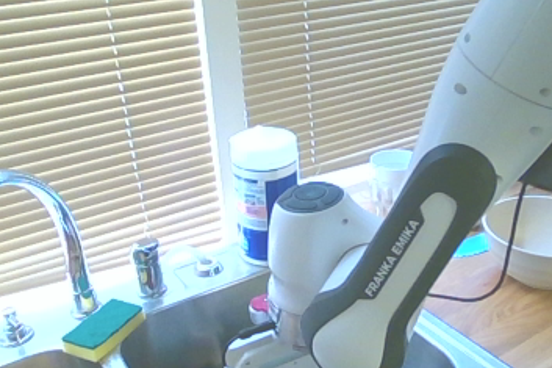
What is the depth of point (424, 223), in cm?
47.3
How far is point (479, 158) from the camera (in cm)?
45.4
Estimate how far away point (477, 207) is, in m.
0.46
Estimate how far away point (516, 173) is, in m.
0.47
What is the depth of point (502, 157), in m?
0.46
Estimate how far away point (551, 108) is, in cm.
44.4
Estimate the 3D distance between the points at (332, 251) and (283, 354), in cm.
15.9
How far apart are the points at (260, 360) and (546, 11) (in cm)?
46.2
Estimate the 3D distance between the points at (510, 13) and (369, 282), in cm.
23.2
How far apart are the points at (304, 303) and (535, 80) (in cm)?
33.8
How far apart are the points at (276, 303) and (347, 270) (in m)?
0.13
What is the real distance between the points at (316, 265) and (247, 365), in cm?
14.8
